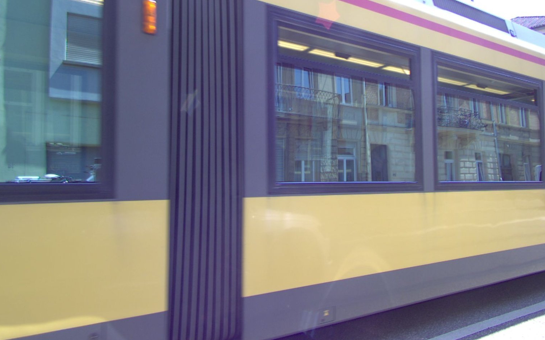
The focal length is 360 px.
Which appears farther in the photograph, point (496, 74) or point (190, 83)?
point (496, 74)

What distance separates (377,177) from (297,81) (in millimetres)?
1151

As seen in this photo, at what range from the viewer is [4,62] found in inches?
68.8

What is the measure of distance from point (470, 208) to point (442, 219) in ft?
1.57

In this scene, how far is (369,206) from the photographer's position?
2.96 metres

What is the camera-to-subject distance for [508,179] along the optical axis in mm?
4148

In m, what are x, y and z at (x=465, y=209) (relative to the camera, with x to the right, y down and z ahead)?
(1.94, 0.38, 3.63)

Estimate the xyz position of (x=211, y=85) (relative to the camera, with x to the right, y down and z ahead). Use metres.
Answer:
(-0.39, -0.52, 2.24)

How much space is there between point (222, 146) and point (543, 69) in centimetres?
454

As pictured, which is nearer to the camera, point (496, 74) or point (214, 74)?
point (214, 74)

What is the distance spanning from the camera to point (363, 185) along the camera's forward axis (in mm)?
2889

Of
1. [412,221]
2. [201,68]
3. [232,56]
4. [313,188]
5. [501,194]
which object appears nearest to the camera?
[201,68]

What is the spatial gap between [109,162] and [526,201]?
458cm

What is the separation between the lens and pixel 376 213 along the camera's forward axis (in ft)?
9.76

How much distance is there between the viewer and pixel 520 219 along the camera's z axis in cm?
421

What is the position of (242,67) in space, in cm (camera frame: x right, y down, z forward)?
(-21, -67, 241)

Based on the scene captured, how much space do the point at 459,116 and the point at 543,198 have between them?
200 cm

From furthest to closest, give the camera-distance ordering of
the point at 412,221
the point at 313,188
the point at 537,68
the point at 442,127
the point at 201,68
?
the point at 537,68
the point at 442,127
the point at 412,221
the point at 313,188
the point at 201,68

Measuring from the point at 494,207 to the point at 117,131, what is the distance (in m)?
3.87

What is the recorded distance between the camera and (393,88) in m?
6.24

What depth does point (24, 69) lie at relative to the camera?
67.9 inches

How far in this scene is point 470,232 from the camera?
3.70 m
